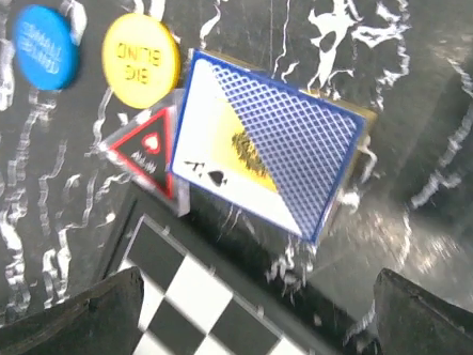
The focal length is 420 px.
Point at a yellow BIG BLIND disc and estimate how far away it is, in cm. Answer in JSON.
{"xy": [142, 63], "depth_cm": 23.4}
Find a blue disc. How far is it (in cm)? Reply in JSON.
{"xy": [47, 51], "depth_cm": 26.2}
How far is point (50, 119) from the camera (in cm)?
28.6
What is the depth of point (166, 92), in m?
0.233
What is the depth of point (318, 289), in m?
0.230
